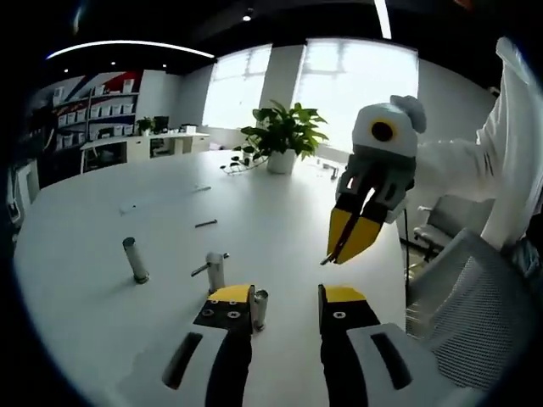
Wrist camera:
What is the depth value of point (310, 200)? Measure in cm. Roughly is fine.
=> It's about 59 cm away.
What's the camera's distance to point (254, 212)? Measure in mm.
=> I'd say 434 mm.
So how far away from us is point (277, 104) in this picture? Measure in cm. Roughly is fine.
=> About 74 cm from the camera.
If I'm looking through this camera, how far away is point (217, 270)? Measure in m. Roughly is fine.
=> It's 0.17 m away.
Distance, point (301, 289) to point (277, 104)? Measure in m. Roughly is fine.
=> Roughly 0.78 m.
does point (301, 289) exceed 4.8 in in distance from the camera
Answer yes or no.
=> yes
